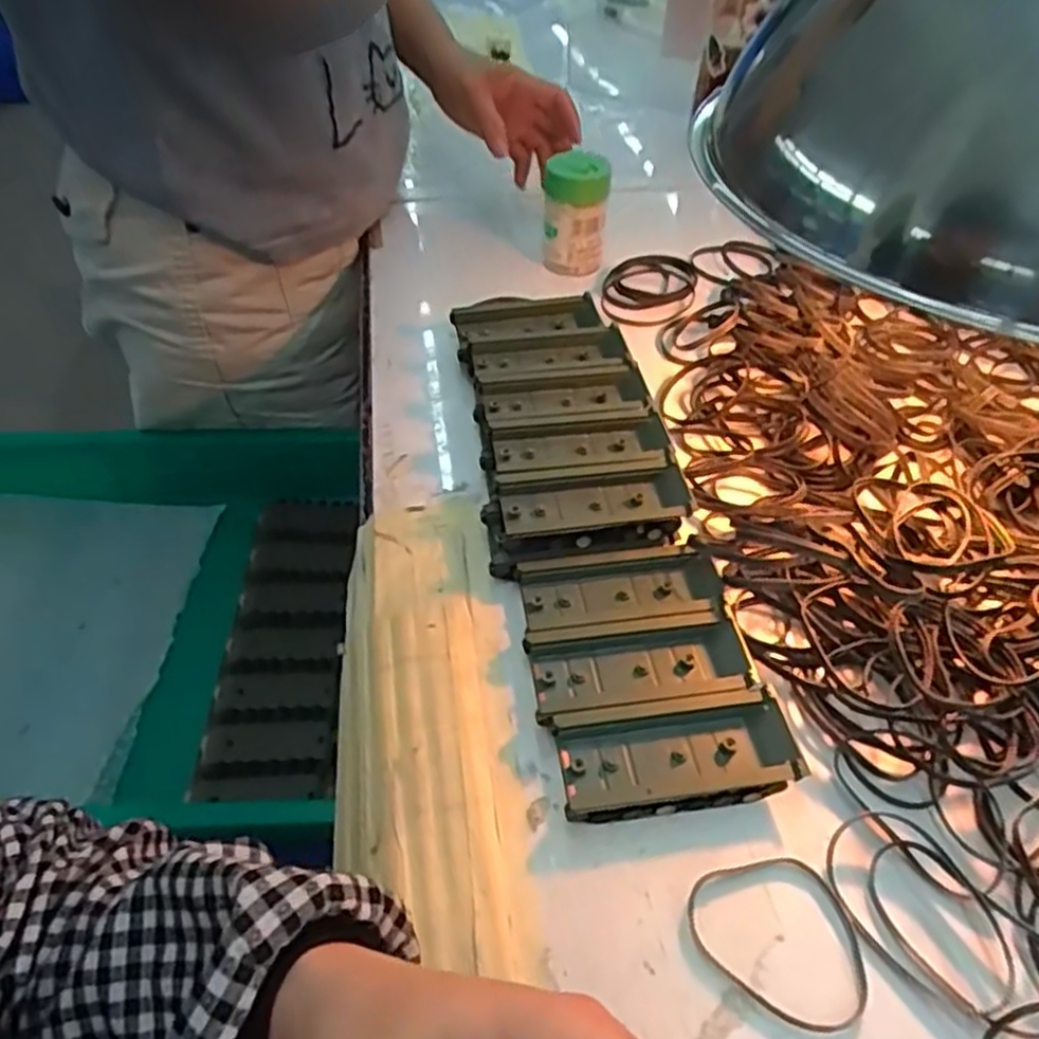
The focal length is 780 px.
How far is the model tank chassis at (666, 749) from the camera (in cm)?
33.0
